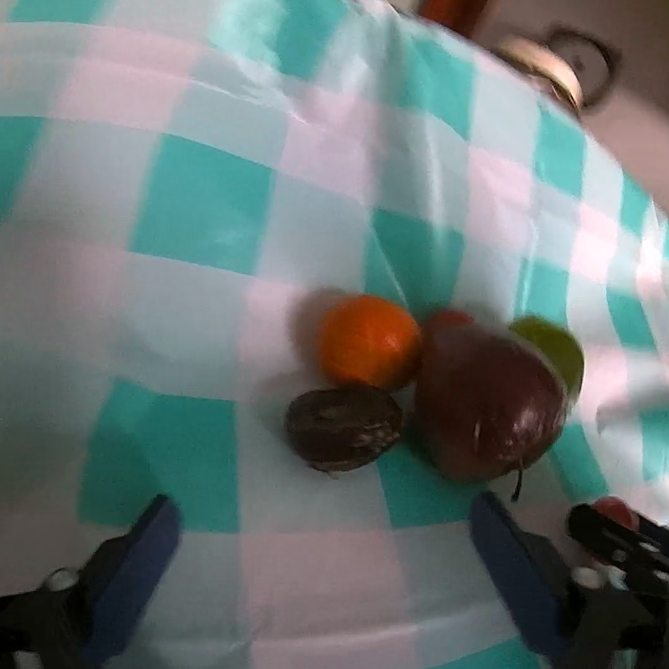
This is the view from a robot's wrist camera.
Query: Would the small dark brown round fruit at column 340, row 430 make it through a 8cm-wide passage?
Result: Yep.
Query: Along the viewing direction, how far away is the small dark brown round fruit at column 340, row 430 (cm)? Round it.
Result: 13cm.
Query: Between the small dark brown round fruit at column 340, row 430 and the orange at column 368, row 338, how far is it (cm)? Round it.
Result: 4cm.
